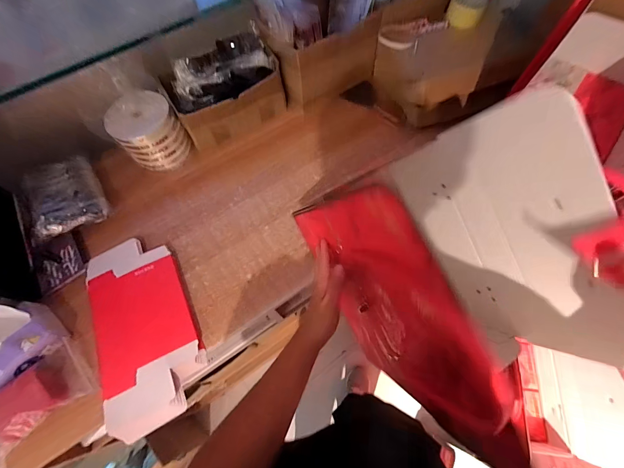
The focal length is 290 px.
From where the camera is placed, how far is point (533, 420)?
29.76 inches

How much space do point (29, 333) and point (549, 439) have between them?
3.818 feet

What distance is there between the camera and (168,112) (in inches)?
25.35

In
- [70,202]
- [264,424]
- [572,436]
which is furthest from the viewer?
[572,436]

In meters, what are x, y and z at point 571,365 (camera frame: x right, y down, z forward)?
(0.606, 0.306, 0.674)

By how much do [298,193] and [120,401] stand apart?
0.52 meters

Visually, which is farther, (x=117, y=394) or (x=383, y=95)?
(x=383, y=95)

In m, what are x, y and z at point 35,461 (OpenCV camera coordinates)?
(-0.452, 0.370, 0.468)

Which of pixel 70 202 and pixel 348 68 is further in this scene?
pixel 348 68

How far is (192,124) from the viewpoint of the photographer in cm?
65.5

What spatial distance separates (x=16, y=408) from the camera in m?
0.48

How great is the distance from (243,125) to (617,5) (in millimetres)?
786

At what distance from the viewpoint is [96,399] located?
0.52 m

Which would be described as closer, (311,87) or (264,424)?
(264,424)

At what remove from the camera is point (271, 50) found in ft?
2.22

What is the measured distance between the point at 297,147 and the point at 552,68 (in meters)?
0.58

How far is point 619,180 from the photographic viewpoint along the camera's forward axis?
0.953 feet

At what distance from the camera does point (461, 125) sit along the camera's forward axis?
380 millimetres

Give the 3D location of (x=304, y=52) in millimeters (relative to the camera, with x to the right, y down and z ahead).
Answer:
(-18, -407, 646)

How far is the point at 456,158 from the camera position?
1.335 ft

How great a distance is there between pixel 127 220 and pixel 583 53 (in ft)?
3.46

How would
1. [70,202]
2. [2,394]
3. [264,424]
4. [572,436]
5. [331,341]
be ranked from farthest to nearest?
[331,341]
[572,436]
[70,202]
[2,394]
[264,424]

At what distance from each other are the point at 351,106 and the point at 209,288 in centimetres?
57.9
